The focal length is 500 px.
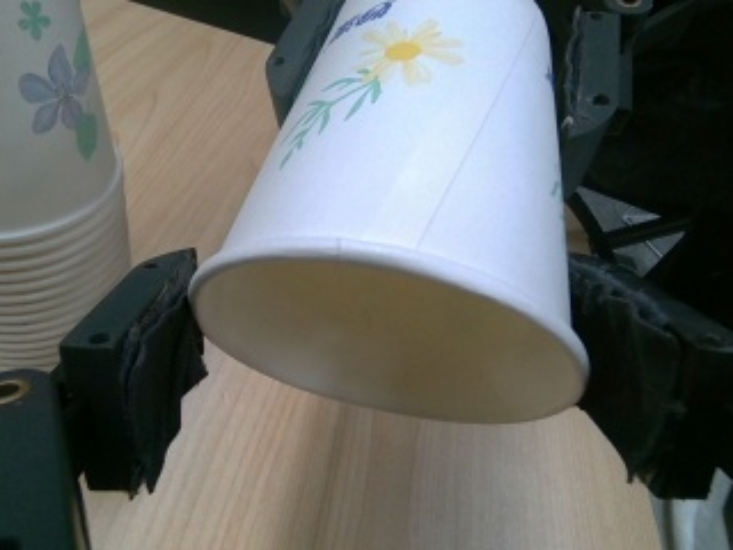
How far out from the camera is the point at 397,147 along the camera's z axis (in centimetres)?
6.6

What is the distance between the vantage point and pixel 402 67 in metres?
0.08

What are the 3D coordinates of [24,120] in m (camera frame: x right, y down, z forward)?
(-0.090, -0.041, 0.122)

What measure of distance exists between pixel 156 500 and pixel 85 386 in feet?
0.48

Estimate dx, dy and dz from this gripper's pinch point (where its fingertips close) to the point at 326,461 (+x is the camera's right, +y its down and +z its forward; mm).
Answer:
(-18, 79, 103)

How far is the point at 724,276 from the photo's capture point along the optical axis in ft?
1.45

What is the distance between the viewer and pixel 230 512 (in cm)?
18.9

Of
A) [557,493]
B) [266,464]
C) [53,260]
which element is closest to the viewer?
[53,260]

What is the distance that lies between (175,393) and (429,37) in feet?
0.23

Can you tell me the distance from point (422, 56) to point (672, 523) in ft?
0.87

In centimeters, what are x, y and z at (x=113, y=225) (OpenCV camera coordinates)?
(-8.9, -1.7, 16.8)

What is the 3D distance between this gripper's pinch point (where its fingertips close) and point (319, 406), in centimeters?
13.5

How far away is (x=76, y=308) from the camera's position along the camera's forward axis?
17.2 centimetres

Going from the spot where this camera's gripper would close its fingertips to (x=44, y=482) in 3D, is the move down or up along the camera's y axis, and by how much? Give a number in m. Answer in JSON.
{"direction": "down", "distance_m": 0.019}

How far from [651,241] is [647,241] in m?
0.03

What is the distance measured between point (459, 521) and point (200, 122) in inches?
12.29

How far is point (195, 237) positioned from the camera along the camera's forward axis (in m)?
0.28

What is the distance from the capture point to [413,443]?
23.3cm

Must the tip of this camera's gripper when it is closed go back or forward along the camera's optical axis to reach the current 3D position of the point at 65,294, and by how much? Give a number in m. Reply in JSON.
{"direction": "forward", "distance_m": 0.052}

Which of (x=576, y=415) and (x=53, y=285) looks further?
(x=576, y=415)

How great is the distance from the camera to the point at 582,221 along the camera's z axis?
393 mm

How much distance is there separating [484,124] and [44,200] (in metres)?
0.13

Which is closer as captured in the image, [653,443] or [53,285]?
[653,443]

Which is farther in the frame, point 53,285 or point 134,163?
point 134,163

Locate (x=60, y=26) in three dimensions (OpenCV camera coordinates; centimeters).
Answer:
(-7.8, -6.4, 12.0)

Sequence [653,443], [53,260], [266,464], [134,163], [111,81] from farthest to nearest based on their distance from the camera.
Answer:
[111,81] > [134,163] > [266,464] > [53,260] > [653,443]

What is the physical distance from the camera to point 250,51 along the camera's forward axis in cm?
46.6
